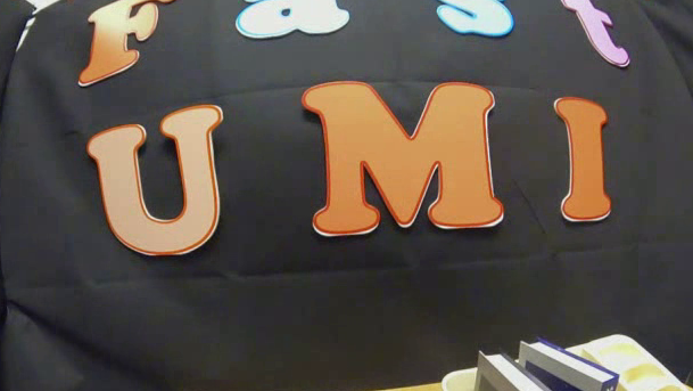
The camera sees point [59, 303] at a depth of 60.2 cm.
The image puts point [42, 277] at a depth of 59.9 cm.
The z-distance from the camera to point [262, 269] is 65.7 cm.
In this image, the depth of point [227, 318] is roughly 65.7 cm.
